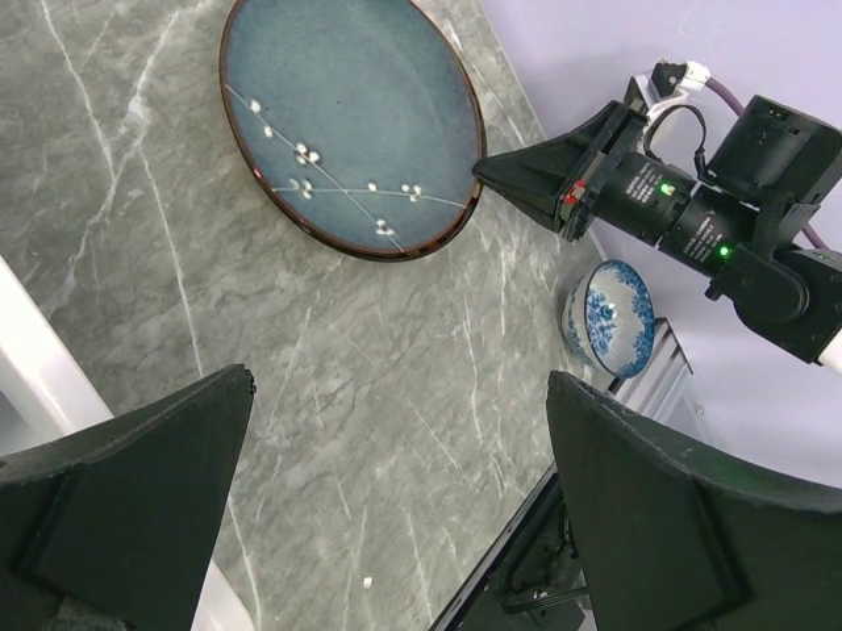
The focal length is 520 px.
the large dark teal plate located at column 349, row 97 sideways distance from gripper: 50 millimetres left
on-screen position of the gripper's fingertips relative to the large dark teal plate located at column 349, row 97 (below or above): below
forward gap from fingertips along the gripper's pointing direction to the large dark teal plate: 289 millimetres
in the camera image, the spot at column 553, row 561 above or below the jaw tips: below
